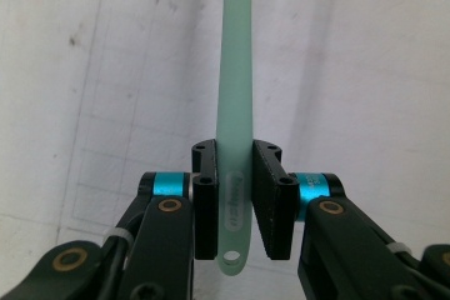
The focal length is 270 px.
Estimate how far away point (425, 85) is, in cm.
14.9
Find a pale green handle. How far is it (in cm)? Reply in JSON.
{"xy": [234, 118], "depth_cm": 8.9}
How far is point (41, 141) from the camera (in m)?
0.15
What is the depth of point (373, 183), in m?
0.15
